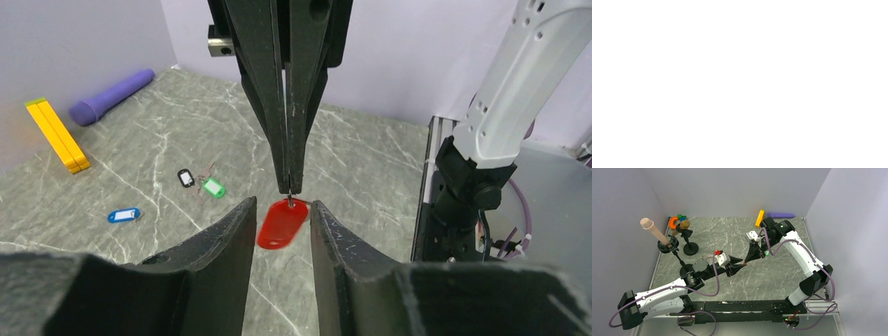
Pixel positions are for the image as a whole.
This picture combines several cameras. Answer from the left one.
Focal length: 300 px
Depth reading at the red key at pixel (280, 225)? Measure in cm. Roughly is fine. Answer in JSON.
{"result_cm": 17}
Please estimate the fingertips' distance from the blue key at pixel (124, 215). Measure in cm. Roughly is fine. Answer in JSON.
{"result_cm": 42}
